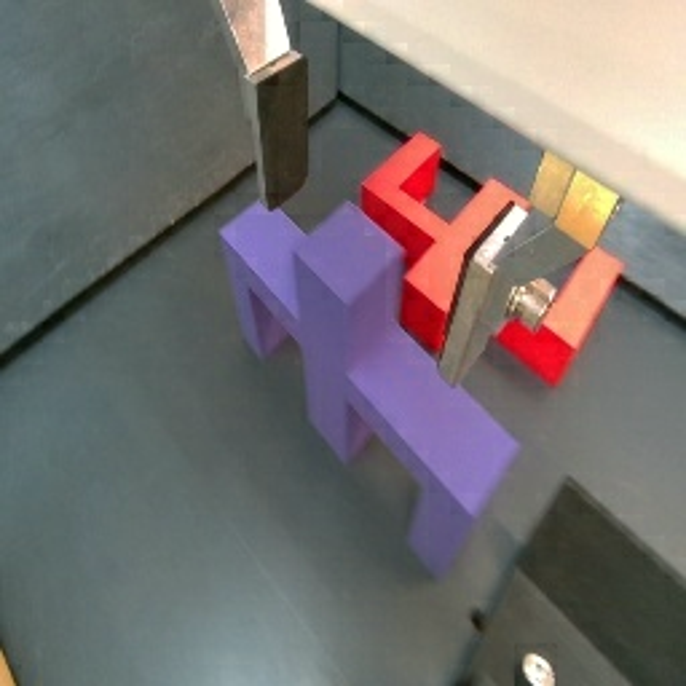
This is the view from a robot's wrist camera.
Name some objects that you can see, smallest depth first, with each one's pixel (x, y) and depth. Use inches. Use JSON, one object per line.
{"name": "purple plastic block", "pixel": [336, 288], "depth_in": 5.9}
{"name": "red plastic block", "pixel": [553, 349], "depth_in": 9.3}
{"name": "red plastic block", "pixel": [395, 196], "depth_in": 11.1}

